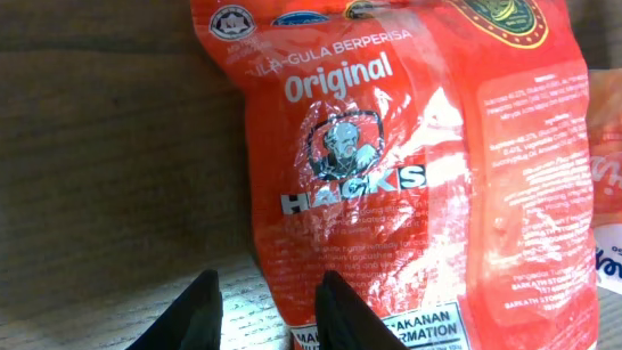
Tell me how far the end effector's fingertips are from the orange pack located at (406, 67). -> 6.5 cm
